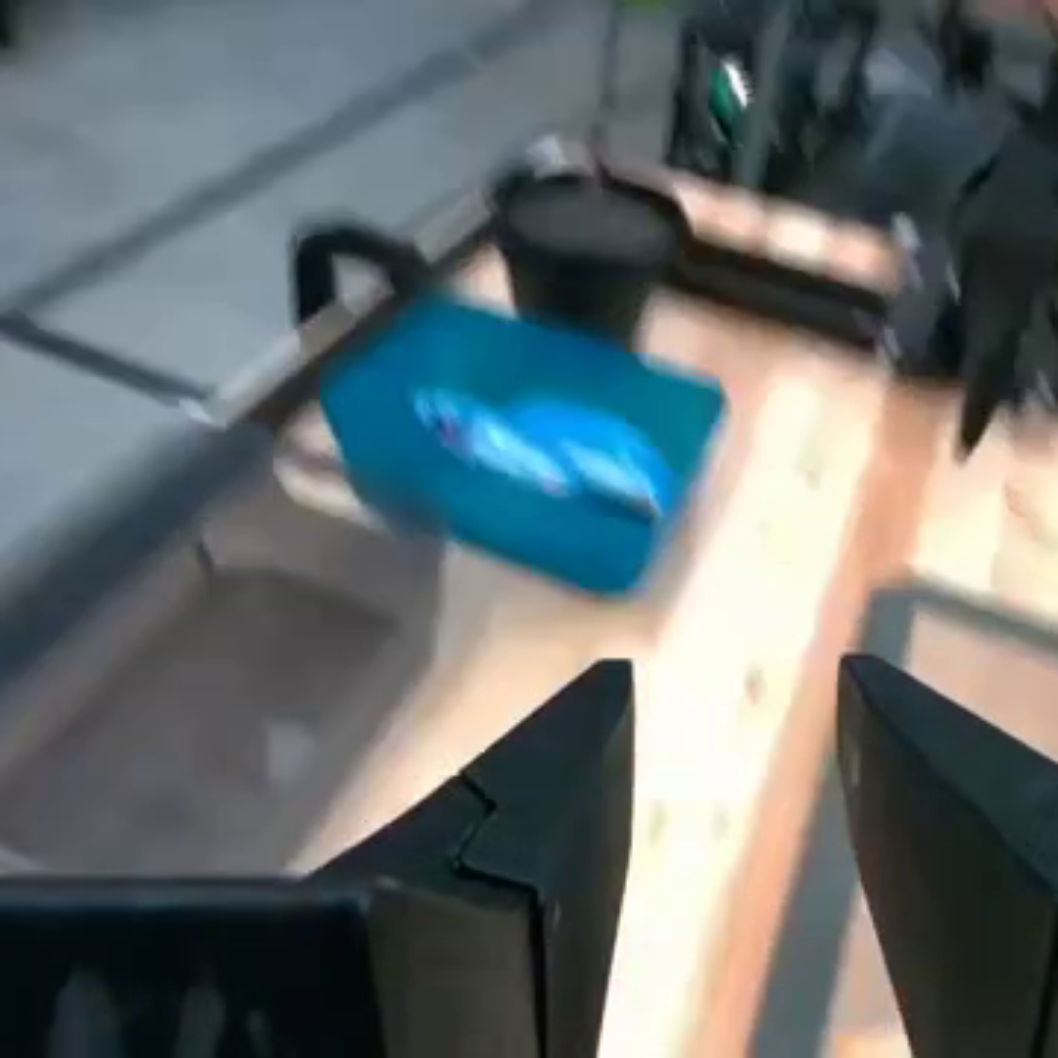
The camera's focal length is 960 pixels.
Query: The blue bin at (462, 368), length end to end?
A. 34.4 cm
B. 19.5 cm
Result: B.
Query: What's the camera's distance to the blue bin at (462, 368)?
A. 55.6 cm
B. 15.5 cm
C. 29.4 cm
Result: A.
